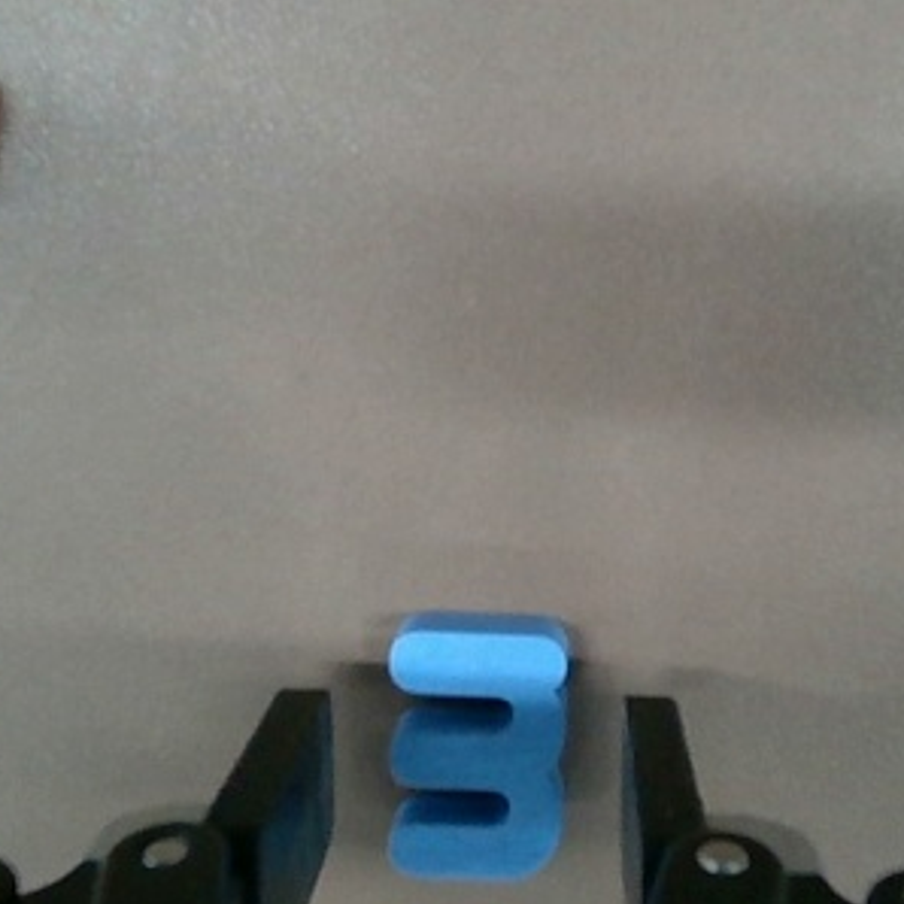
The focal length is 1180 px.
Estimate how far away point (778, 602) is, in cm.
16.5
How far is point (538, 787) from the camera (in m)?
0.162
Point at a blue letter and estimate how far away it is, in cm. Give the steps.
Position in the image: (480, 747)
Edge pixels: (479, 617), (479, 881)
Span in pixels = 881 - 617 = 264 px
True span ≈ 3.8 cm
Distance = focal length × true span / span in pixels = 1180 × 3.8 / 264 = 17.0 cm
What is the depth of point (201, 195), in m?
0.158
